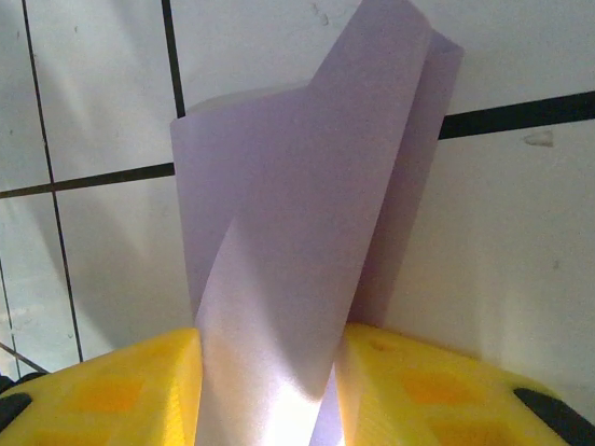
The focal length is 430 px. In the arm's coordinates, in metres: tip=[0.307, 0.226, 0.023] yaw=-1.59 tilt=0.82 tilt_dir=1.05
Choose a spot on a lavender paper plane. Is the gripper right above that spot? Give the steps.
Lavender paper plane: at (285, 173)
Going straight down, the gripper lands at: (276, 344)
Gap right in the picture ≈ 0.000 m
Gap up in the picture ≈ 0.039 m
Picture right, in the arm's axes = (cos(yaw), sin(yaw)) = (cos(-1.59), sin(-1.59)) = (-0.019, -1.000)
Picture up, in the arm's axes = (-sin(yaw), cos(yaw)) = (1.000, -0.019)
Move = gap right * picture right + gap up * picture up = 0.000 * (-0.019, -1.000) + 0.039 * (1.000, -0.019) = (0.039, -0.001) m
Goal = tip + move = (0.307, 0.226) + (0.039, -0.001) = (0.346, 0.225) m
Distance to move = sqrt(0.039^2 + (-0.001)^2) = 0.039 m
Lined up (within 0.02 m)? 0.039 >= 0.02, so no
